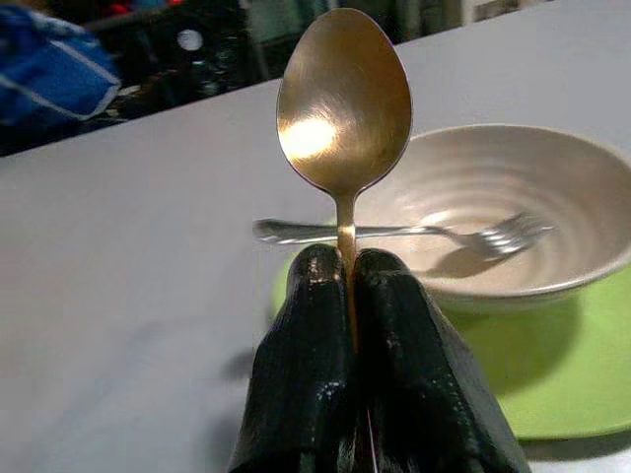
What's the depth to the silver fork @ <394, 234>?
It's about 229 mm away.
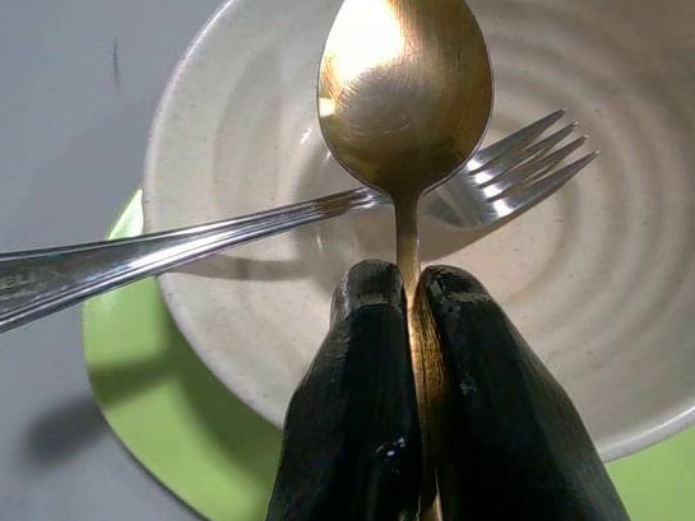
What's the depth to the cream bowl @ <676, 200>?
It's about 126 mm away.
